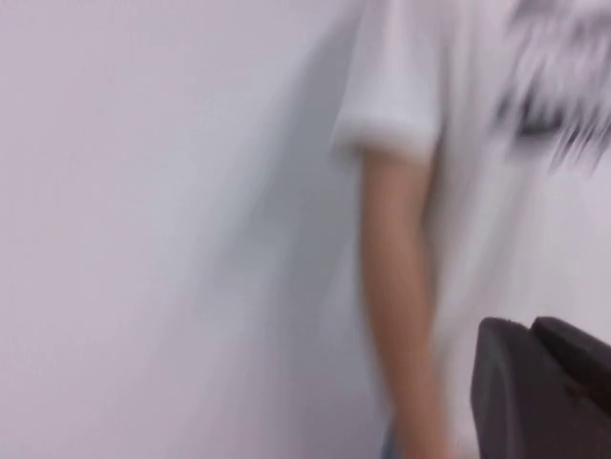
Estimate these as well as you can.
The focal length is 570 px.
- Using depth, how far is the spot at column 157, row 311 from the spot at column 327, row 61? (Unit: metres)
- 0.295 metres
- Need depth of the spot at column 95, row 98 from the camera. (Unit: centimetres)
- 52.7 centimetres
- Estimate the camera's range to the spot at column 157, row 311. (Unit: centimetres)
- 56.7 centimetres
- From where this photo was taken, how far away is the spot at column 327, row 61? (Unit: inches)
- 22.1 inches
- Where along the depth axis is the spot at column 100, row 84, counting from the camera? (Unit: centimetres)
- 52.6 centimetres
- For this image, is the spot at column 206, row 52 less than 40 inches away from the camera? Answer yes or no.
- yes
